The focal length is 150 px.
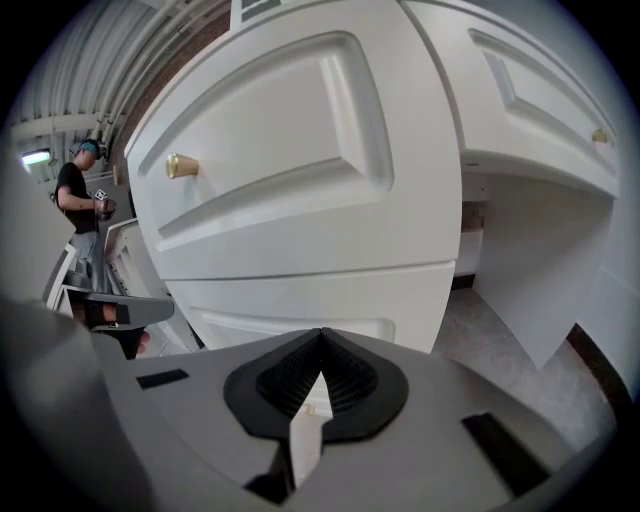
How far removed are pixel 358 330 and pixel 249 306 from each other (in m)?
0.114

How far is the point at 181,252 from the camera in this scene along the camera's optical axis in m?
0.137

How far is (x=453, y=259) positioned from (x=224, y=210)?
0.178 meters

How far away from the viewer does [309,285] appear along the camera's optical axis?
0.382 ft

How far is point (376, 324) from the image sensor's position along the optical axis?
0.124m

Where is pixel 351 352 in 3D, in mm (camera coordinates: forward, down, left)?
(69, 51, -15)

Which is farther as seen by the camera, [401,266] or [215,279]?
[215,279]

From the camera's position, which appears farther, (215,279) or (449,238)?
(215,279)

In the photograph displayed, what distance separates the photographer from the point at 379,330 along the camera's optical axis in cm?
13.4

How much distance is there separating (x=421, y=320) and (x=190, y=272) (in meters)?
0.249

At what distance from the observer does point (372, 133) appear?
2.73 inches

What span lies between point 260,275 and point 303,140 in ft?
0.346

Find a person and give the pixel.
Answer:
(75,189)

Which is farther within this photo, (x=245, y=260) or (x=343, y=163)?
(x=245, y=260)

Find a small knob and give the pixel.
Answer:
(598,135)

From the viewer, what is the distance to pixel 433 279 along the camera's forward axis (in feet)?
0.311

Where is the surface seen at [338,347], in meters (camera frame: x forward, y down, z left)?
(0.079, 0.054, -0.010)

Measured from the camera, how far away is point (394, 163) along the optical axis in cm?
7.3

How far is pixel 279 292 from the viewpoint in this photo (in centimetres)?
12.6
